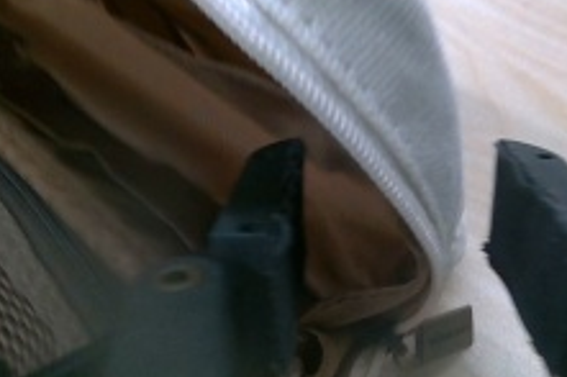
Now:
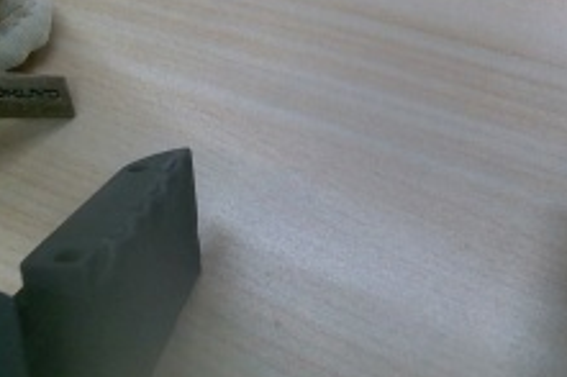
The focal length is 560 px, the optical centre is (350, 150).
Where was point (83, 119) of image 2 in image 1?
[478, 352]
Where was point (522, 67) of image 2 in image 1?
out of view
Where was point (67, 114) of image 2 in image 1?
[465, 344]
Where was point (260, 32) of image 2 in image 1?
out of view
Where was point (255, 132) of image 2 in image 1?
out of view
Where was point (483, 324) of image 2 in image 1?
out of view
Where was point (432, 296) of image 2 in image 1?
out of view
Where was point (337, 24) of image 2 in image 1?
out of view
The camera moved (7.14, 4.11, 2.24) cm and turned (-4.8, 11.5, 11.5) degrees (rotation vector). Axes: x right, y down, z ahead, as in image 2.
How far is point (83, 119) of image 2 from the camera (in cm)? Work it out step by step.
In image 1: (478, 352)
Lens distortion: small
Without the rotation = (478, 352) rotated by (4.8, -11.5, -11.5) degrees = (393, 279)
Disparity in x = 393 − 83 = 310 px
Pixels from centre = 393 − 350 = 43 px
Depth = (focal length × move right − pixels from centre × move ahead) / disparity = (560 × 7.14 − 43 × 2.24) / 310 = (3998.4 − 96.32) / 310 = 3902.08 / 310 = 12.6 cm
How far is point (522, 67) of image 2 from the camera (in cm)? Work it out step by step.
In image 1: out of view, so can't triangulate
Estimated depth ≈ 13.1 cm
